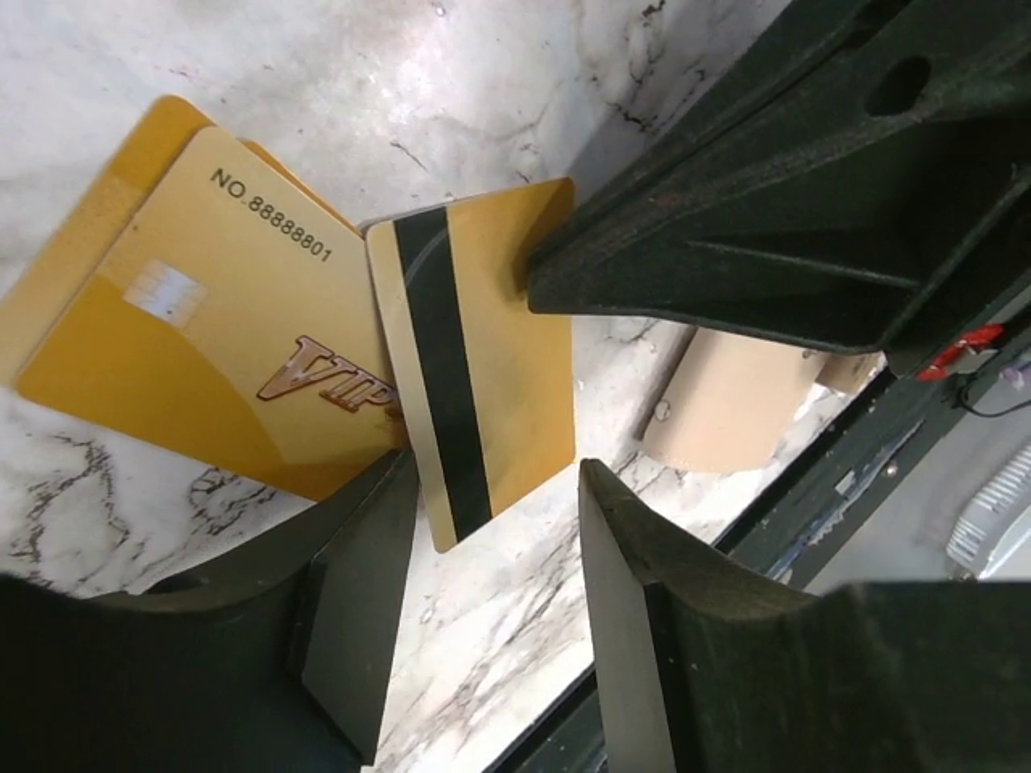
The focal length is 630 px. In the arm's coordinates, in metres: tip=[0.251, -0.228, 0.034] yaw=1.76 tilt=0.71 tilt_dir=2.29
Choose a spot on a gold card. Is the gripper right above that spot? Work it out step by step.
Gold card: pixel (219, 338)
Spot straight below the gripper: (459, 444)
Offset right in the picture ≈ -0.047 m
Offset up in the picture ≈ 0.043 m
Picture right, in the arm's axes = (cos(yaw), sin(yaw)) = (cos(1.76), sin(1.76)) = (-0.188, 0.982)
Picture up, in the arm's axes = (-sin(yaw), cos(yaw)) = (-0.982, -0.188)
Move = offset right * picture right + offset up * picture up = -0.047 * (-0.188, 0.982) + 0.043 * (-0.982, -0.188) = (-0.033, -0.054) m
Target = tip + move = (0.251, -0.228) + (-0.033, -0.054) = (0.218, -0.282) m
Distance to move = sqrt((-0.033)^2 + (-0.054)^2) = 0.063 m
Lined up (within 0.02 m)? 0.063 >= 0.02, so no
